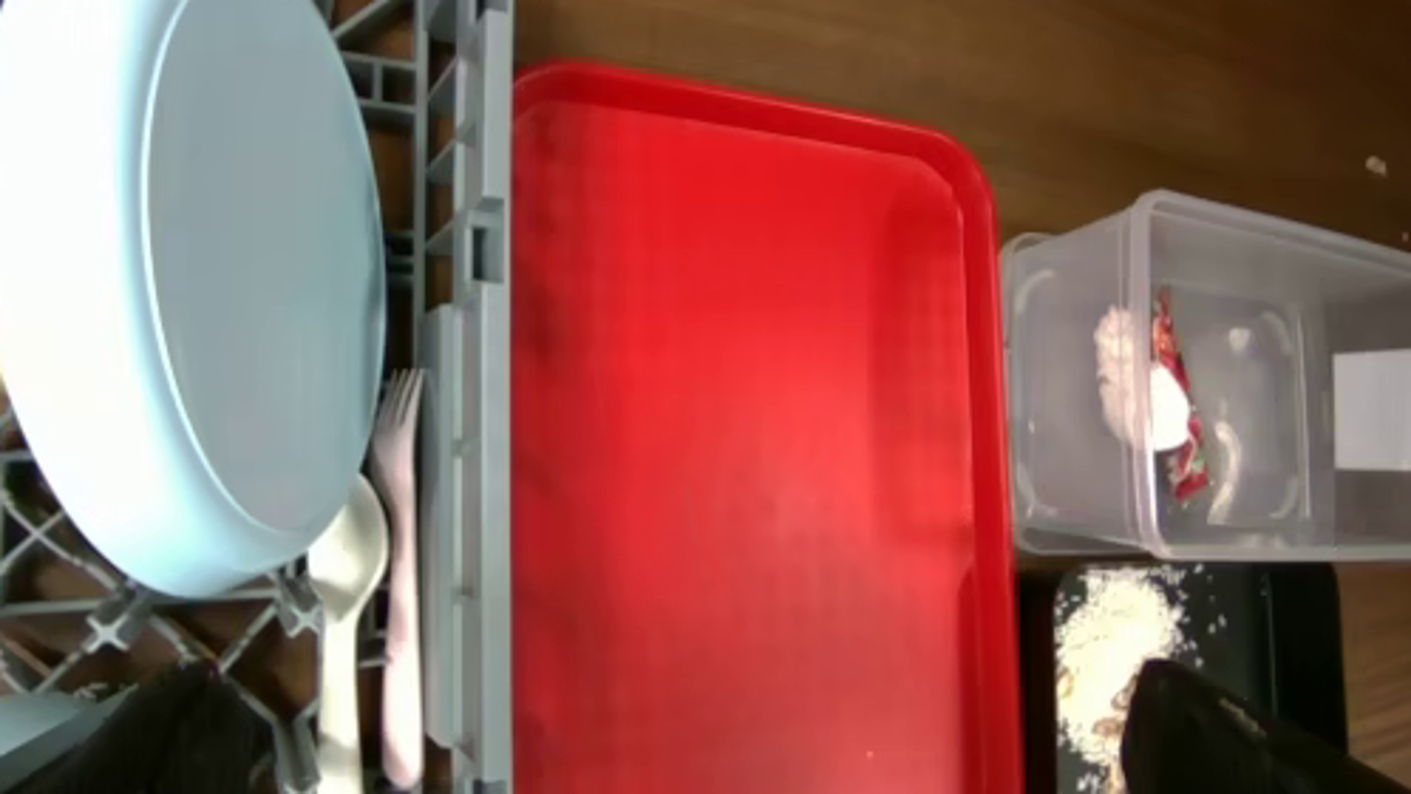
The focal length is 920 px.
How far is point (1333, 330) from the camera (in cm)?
62.2
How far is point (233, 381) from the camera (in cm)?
21.5
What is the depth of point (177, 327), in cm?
18.9
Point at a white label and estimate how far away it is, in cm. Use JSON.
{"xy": [1386, 381], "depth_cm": 59.4}
